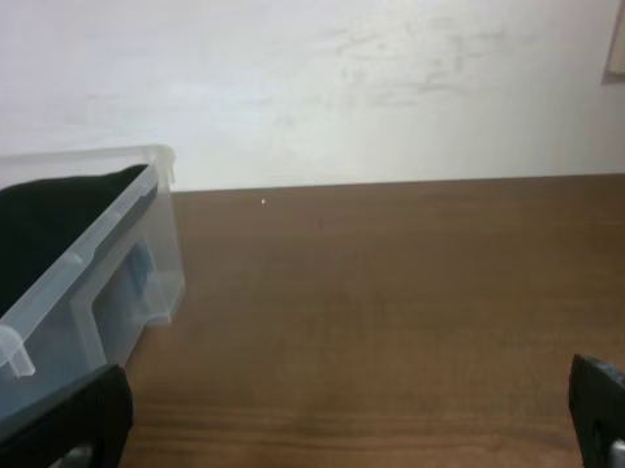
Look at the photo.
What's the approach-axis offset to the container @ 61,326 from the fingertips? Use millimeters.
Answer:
108
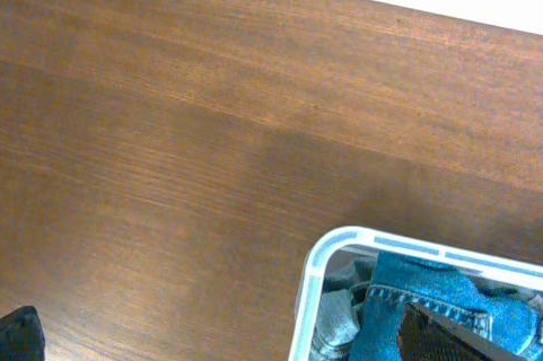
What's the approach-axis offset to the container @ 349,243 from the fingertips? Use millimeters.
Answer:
115
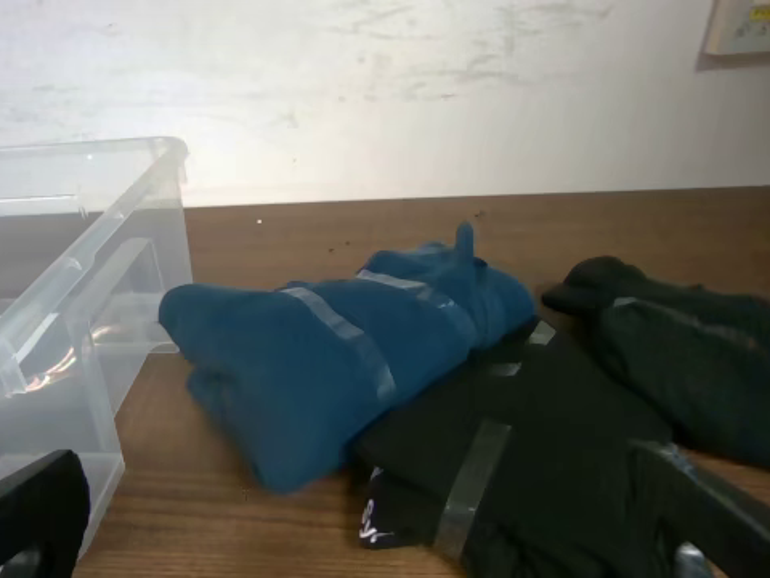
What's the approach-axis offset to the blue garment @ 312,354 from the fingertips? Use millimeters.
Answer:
154
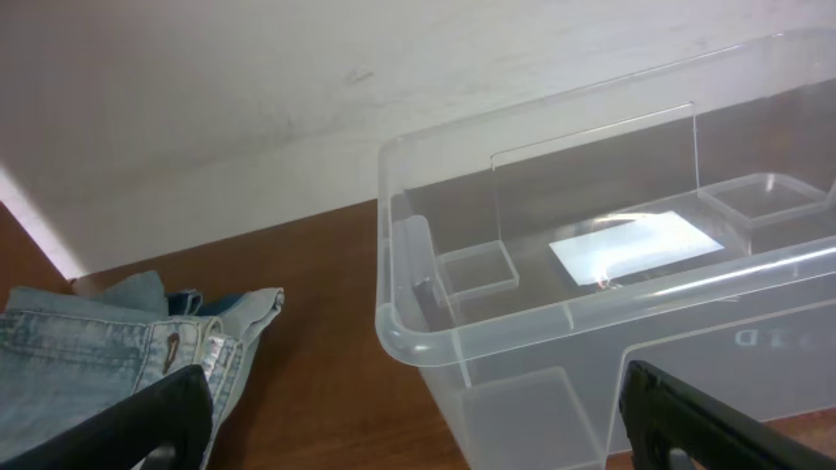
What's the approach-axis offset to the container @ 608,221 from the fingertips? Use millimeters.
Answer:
320
